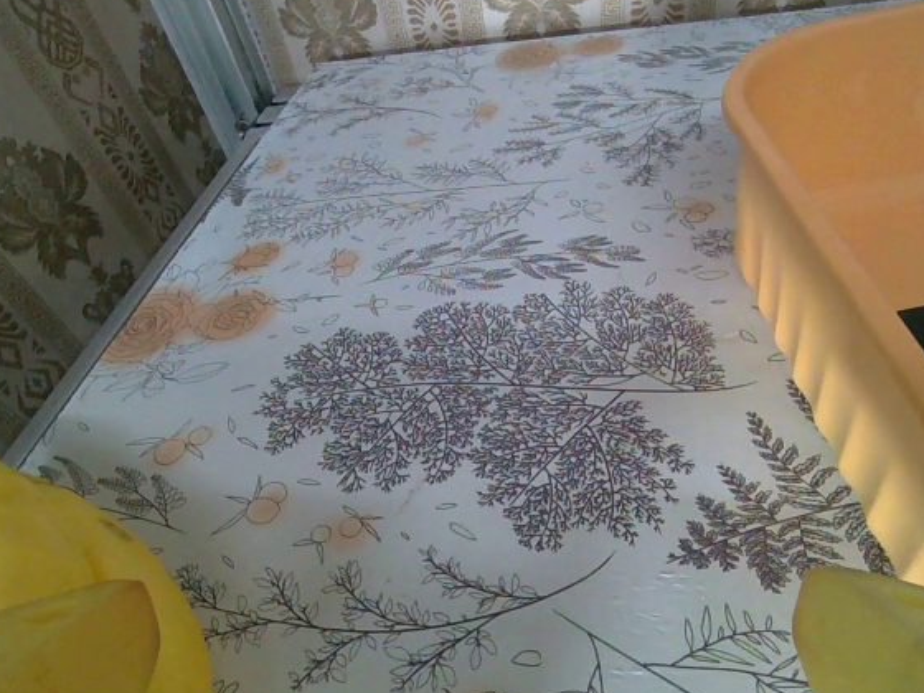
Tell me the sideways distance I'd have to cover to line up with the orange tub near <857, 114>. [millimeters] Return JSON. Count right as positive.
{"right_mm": 127}

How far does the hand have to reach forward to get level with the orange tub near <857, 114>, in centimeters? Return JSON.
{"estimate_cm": 15.4}

